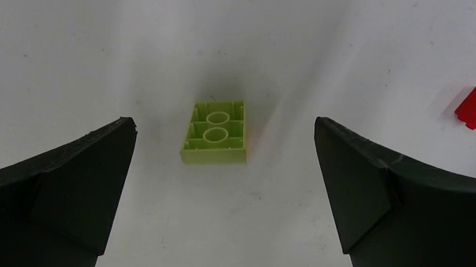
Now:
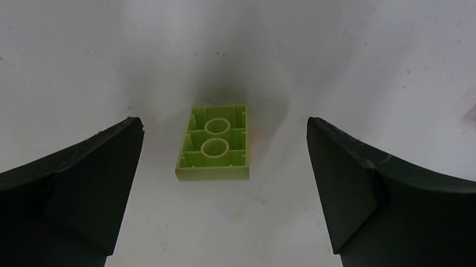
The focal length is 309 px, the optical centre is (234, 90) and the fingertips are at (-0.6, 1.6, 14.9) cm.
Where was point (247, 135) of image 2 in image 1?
[244, 126]
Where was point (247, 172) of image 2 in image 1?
[244, 156]
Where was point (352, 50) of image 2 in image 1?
[339, 51]
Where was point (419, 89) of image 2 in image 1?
[400, 87]
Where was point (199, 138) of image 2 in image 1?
[201, 128]
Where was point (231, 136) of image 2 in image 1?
[230, 126]
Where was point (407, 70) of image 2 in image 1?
[389, 69]
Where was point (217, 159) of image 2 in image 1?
[217, 144]
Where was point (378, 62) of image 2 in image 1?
[363, 62]
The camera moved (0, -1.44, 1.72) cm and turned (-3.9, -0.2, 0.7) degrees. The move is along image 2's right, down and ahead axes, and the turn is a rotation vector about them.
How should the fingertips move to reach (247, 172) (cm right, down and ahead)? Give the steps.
Match in image 1: (244, 156)
Lens distortion: small
Without the rotation = (244, 156) rotated by (3.9, 0.2, -0.7) degrees = (246, 134)
Parallax in y = 134 - 172 = -38 px
Pixels from centre = 134 - 90 = 44 px
Depth = (focal length × move down - pixels from centre × move ahead) / parallax = (309 × (-1.44) - 44 × 1.72) / (-38) = (-444.96 - 75.68) / (-38) = -520.64 / (-38) = 13.7 cm
Right of the camera = (x - centre x) × depth / focal length = (247 - 234) × 13.7 / 309 = 0.6 cm
Down from the camera = (y - centre y) × depth / focal length = (172 - 90) × 13.7 / 309 = 3.6 cm
Offset = (right, down, depth) - fingertips = (0.6, 3.6, 13.7) - (-0.6, 1.6, 14.9) = (1.2, 2.0, -1.2) cm
Between the fingers? yes
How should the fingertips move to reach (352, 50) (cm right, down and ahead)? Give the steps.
Match in image 1: (339, 51)
Lens distortion: small
Without the rotation = (339, 51) rotated by (3.9, 0.2, -0.7) degrees = (341, 28)
Parallax in y = 28 - 50 = -22 px
Pixels from centre = 28 - 90 = -62 px
Depth = (focal length × move down - pixels from centre × move ahead) / parallax = (309 × (-1.44) - (-62) × 1.72) / (-22) = (-444.96 - (-106.64)) / (-22) = -338.32 / (-22) = 15.4 cm
Right of the camera = (x - centre x) × depth / focal length = (352 - 234) × 15.4 / 309 = 5.9 cm
Down from the camera = (y - centre y) × depth / focal length = (50 - 90) × 15.4 / 309 = -2.0 cm
Offset = (right, down, depth) - fingertips = (5.9, -2.0, 15.4) - (-0.6, 1.6, 14.9) = (6.5, -3.6, 0.5) cm
Between the fingers? no
